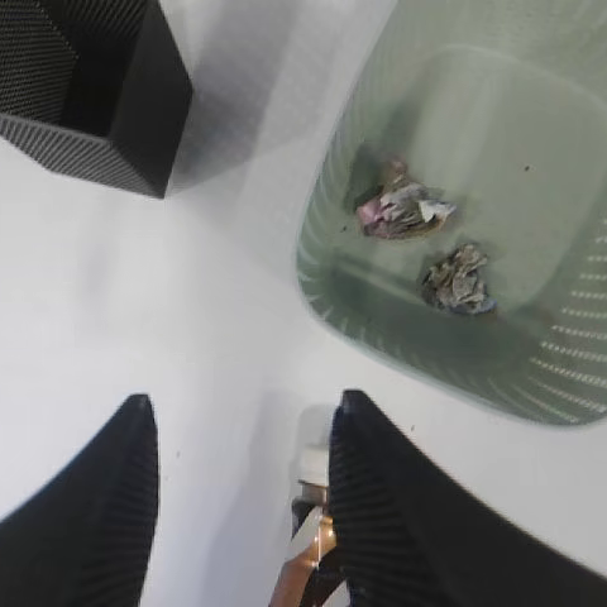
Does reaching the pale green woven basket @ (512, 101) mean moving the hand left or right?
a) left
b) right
b

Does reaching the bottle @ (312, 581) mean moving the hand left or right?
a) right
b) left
a

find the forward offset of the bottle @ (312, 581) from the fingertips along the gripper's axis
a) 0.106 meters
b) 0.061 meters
a

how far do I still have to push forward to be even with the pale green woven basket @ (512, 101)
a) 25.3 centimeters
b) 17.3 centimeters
a

